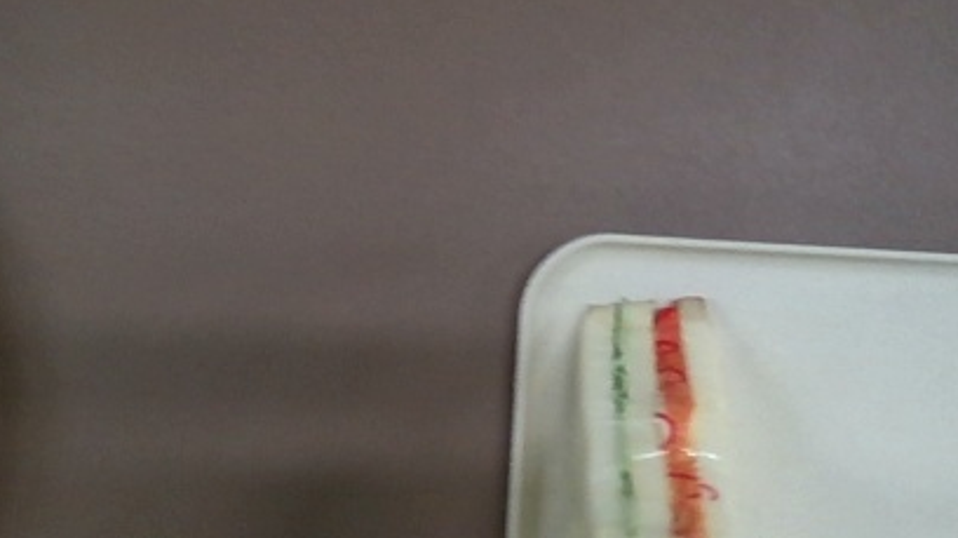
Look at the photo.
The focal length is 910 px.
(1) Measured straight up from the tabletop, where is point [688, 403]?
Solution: 3.4 centimetres
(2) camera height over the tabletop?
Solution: 36.5 centimetres
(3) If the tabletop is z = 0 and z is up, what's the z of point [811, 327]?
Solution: 0.0 centimetres
